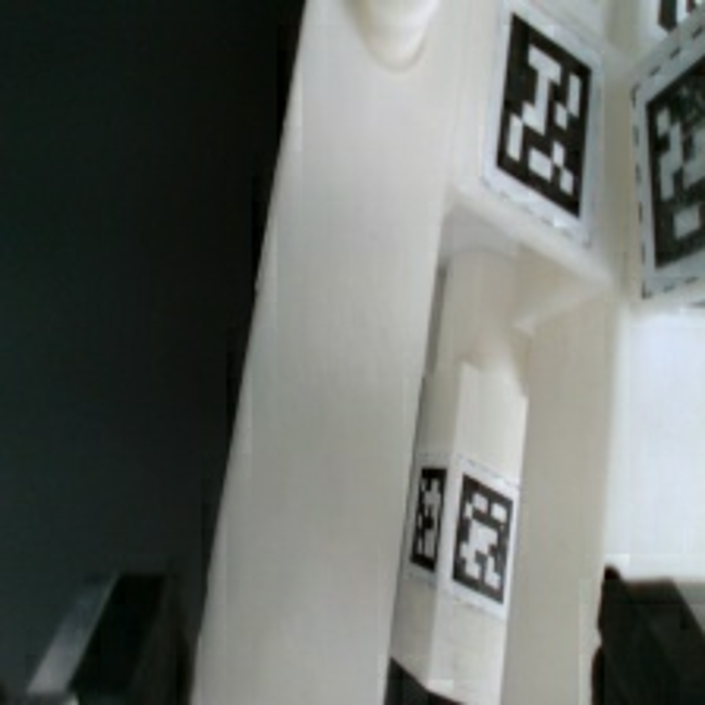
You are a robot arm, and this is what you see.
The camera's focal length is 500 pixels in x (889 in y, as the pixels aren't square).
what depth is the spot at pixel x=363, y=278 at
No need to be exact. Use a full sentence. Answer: The depth of the spot at pixel x=363, y=278 is 0.10 meters.
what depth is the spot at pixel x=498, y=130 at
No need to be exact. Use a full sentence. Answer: The depth of the spot at pixel x=498, y=130 is 0.11 meters.
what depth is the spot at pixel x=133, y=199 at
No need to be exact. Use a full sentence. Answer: The depth of the spot at pixel x=133, y=199 is 0.19 meters.
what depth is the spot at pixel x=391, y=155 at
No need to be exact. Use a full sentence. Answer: The depth of the spot at pixel x=391, y=155 is 0.10 meters.
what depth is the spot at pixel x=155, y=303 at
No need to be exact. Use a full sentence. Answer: The depth of the spot at pixel x=155, y=303 is 0.20 meters.
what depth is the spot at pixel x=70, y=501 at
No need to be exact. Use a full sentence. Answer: The depth of the spot at pixel x=70, y=501 is 0.21 meters.
